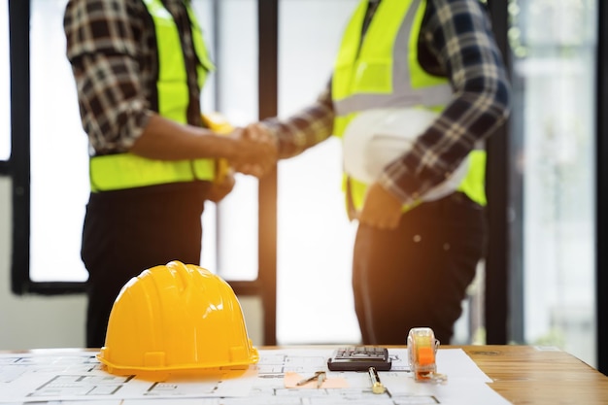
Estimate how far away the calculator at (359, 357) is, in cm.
113.7
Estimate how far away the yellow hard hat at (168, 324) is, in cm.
112.1
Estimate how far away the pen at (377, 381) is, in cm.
102.7
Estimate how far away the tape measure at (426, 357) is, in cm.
105.2
